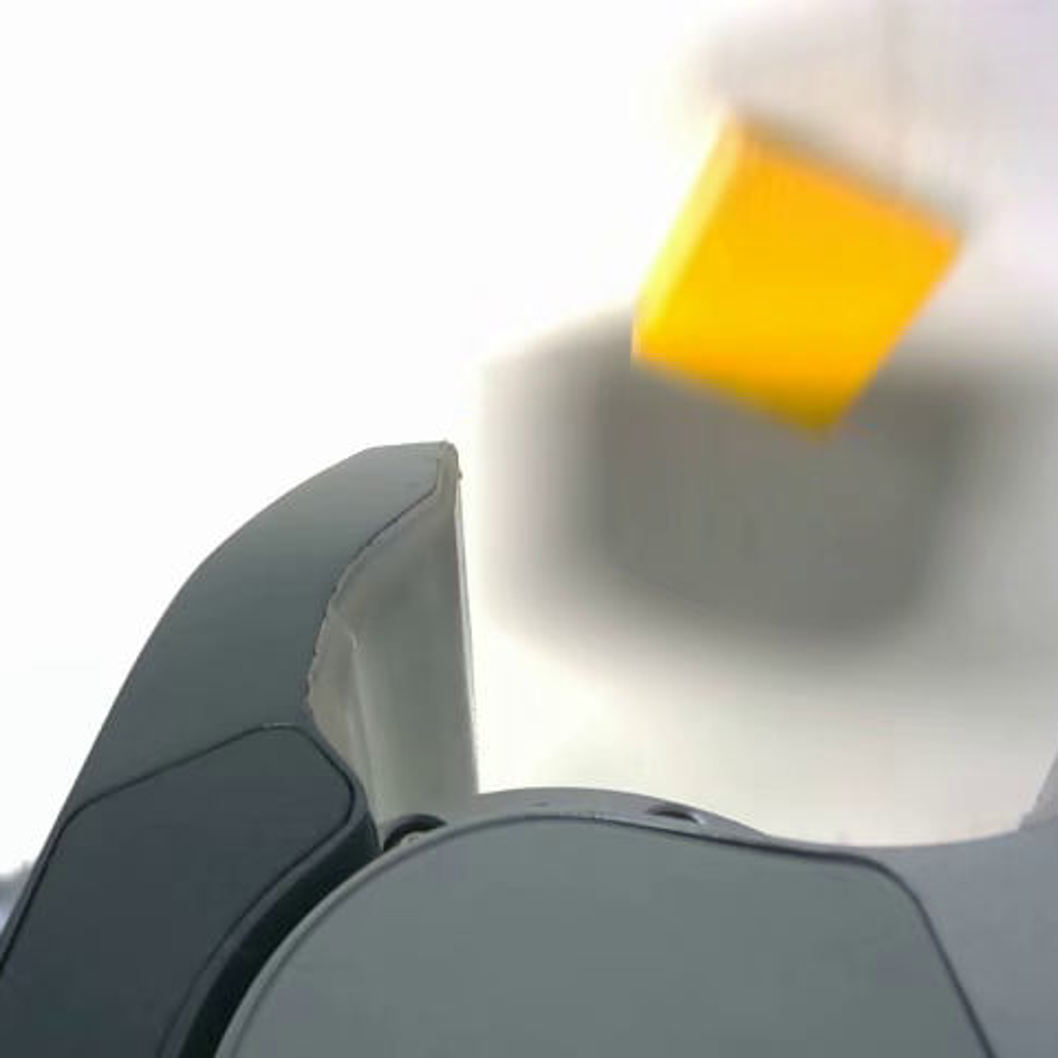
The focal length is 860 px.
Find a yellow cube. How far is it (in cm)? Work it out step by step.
Location: (794, 270)
Edges: (740, 397), (845, 174)
Size in the image = sqrt((845 - 740)**2 + (397 - 174)**2) = 246 px
True size ~ 4.0 cm
Distance from the camera = focal length * true size / size in the image = 860 * 4.0 / 246 = 14.0 cm
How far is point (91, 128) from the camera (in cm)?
20.1
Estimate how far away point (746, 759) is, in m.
0.255
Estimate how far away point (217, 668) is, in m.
0.080
